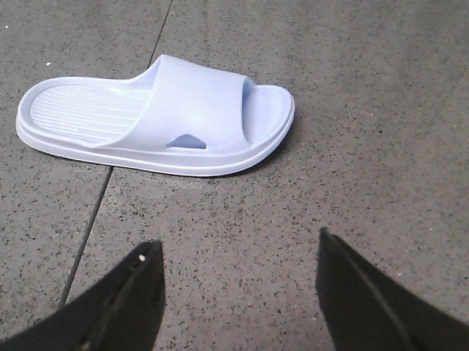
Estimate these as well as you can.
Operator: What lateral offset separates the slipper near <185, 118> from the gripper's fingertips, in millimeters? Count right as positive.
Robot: -41
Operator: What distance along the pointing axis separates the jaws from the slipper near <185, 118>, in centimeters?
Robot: 17.9
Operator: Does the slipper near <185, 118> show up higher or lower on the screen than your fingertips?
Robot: higher
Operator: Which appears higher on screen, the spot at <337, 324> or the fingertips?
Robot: the fingertips
